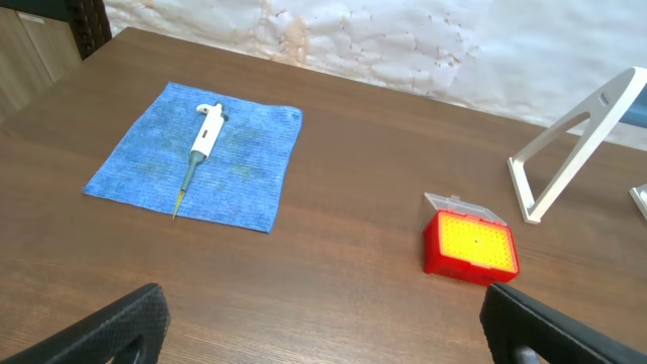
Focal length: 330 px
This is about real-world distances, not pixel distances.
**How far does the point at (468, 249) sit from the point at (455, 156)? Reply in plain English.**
Around 279 millimeters.

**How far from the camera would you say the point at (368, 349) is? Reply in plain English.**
Approximately 422 millimeters.

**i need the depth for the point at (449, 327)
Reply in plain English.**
458 millimeters.

